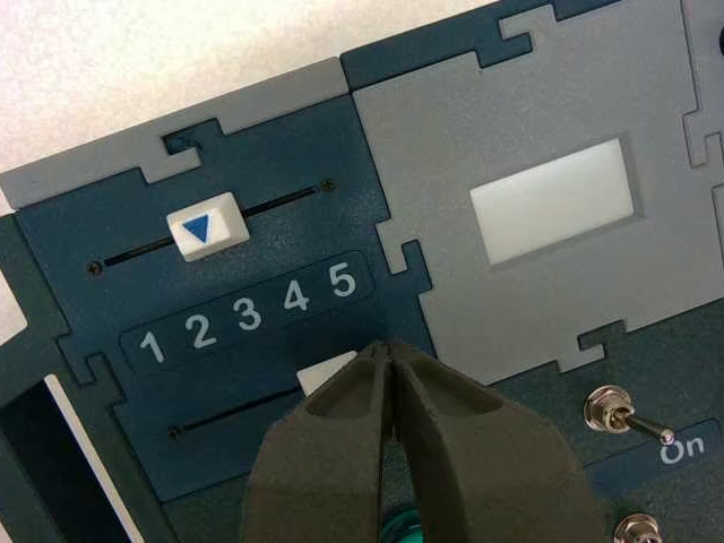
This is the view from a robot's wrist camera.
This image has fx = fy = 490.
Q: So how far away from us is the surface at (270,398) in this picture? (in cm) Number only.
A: 15.2
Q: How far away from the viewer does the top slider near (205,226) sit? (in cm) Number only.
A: 12.4
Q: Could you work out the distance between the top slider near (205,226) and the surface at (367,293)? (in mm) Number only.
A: 51
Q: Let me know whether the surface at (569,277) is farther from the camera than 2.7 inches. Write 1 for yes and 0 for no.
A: 1
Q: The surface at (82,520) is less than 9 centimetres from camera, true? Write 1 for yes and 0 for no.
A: 0
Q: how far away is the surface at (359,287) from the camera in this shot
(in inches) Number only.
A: 5.8
